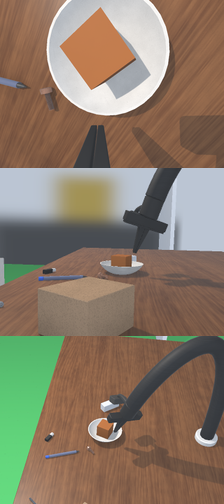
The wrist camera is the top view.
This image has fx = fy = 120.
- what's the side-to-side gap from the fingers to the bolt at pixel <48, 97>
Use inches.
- Should be 3 inches to the left.
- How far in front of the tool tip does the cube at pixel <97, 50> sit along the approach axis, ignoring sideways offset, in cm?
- 3 centimeters ahead.
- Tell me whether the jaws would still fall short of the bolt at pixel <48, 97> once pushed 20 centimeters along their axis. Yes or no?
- No.
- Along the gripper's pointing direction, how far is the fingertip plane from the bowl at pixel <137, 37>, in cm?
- Something like 7 centimeters.
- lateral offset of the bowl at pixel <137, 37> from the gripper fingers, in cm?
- It comes to 4 centimeters to the right.
